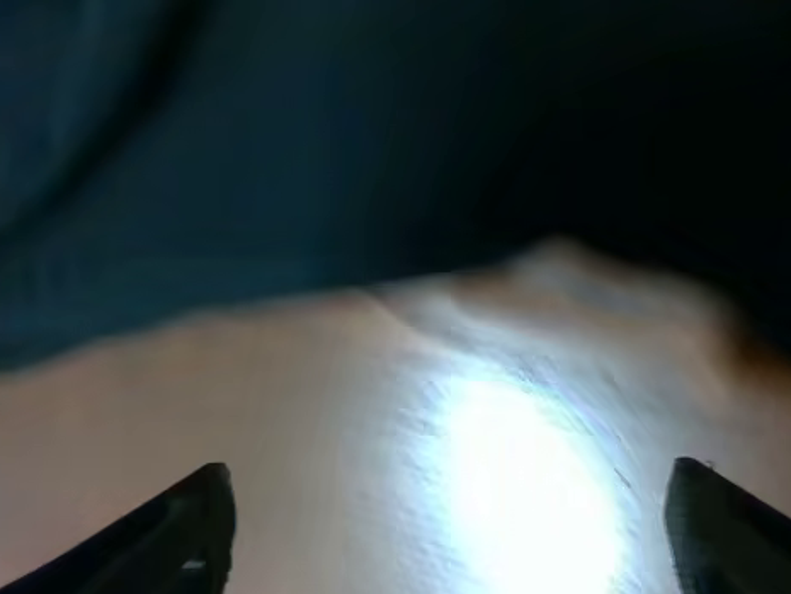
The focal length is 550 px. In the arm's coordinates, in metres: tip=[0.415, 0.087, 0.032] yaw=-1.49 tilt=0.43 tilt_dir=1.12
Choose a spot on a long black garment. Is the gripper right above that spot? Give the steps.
Long black garment: at (181, 154)
Spot straight below the gripper: (512, 410)
Offset right in the image ≈ -0.098 m
Offset up in the image ≈ 0.062 m
Image right, in the arm's axes = (cos(yaw), sin(yaw)) = (cos(-1.49), sin(-1.49)) = (0.081, -0.997)
Image up, in the arm's axes = (-sin(yaw), cos(yaw)) = (0.997, 0.081)
Move = offset right × image right + offset up × image up = -0.098 × (0.081, -0.997) + 0.062 × (0.997, 0.081) = (0.054, 0.103) m
Target = tip + move = (0.415, 0.087) + (0.054, 0.103) = (0.469, 0.190) m
Distance to move = √(0.054² + 0.103²) = 0.116 m
Lined up (within 0.02 m)? 0.116 ≥ 0.02, so no
